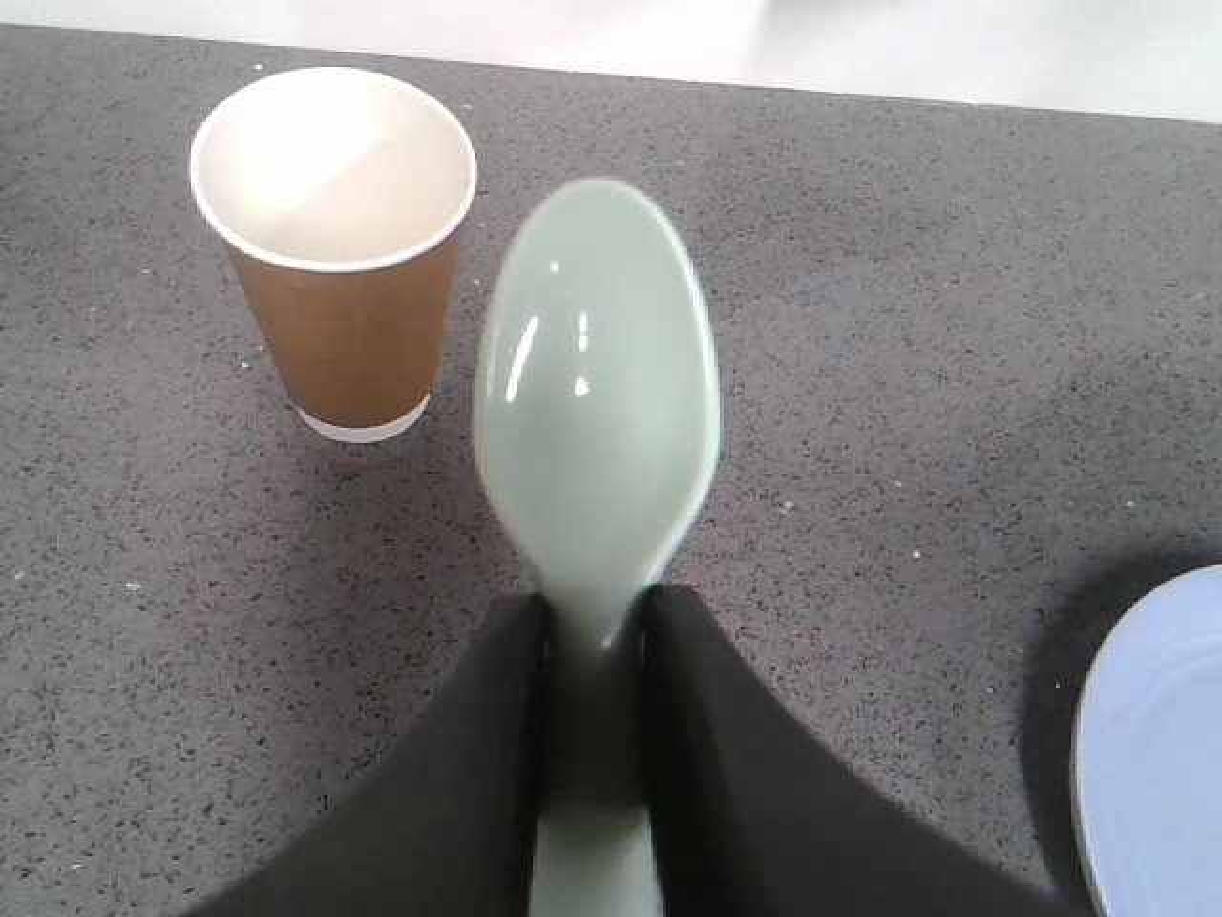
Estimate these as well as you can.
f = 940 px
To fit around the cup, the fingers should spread 8.4 cm.
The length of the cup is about 12.5 cm.
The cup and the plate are 35.2 cm apart.
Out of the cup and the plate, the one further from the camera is the plate.
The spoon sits 12.4 cm from the camera.
